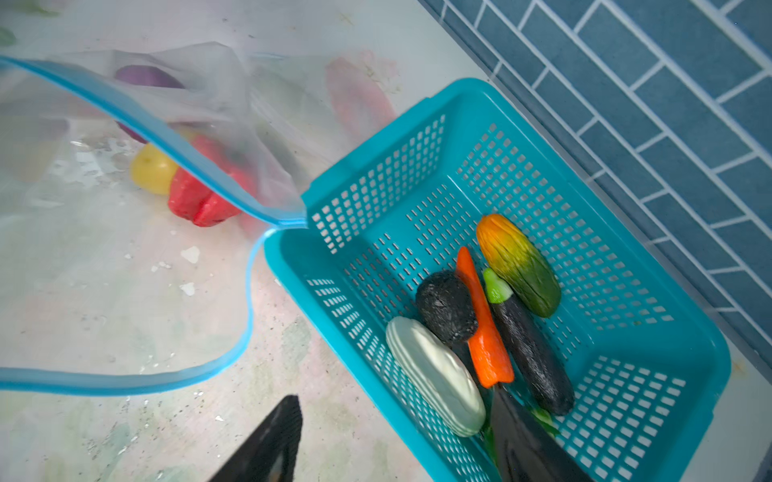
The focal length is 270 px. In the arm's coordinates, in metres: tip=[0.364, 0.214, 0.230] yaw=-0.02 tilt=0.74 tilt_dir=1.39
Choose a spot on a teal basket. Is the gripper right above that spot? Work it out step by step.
Teal basket: at (459, 161)
Spot straight below the gripper: (368, 366)
Error right in the picture ≈ 0.114 m
Error up in the picture ≈ 0.212 m
Picture right, in the arm's axes = (cos(yaw), sin(yaw)) = (cos(-0.02), sin(-0.02)) = (1.000, -0.020)
Picture up, in the arm's axes = (-sin(yaw), cos(yaw)) = (0.020, 1.000)
Move = error right × picture right + error up × picture up = 0.114 × (1.000, -0.020) + 0.212 × (0.020, 1.000) = (0.118, 0.210) m
New position = tip + move = (0.364, 0.214) + (0.118, 0.210) = (0.482, 0.424) m
Length of the move = √(0.118² + 0.210²) = 0.241 m
Lined up (within 0.02 m)? 0.241 ≥ 0.02, so no
